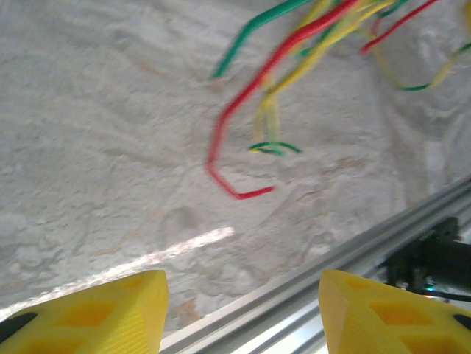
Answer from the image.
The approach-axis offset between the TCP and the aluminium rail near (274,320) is 10.8 centimeters.
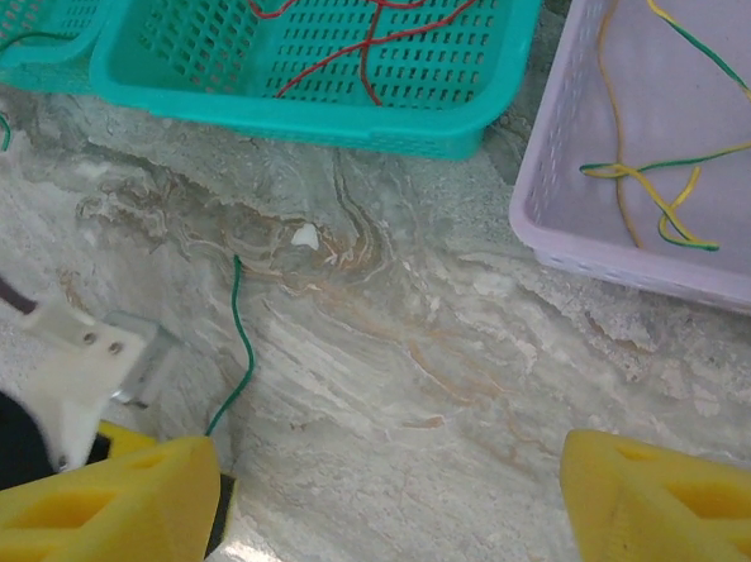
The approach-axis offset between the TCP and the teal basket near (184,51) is 30.9 centimeters.
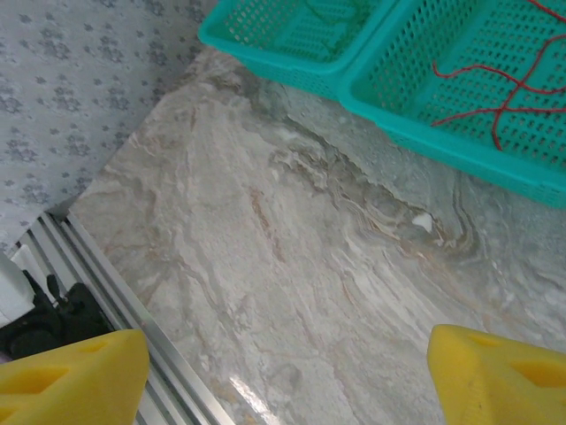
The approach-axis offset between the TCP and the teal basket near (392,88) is 34.4 centimeters.
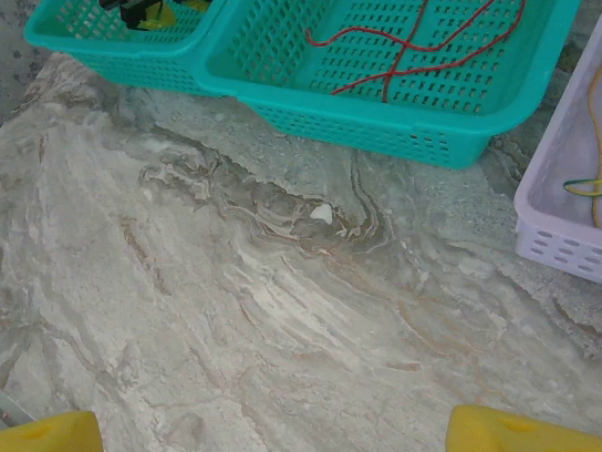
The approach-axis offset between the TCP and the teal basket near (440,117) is 20.5 centimeters.
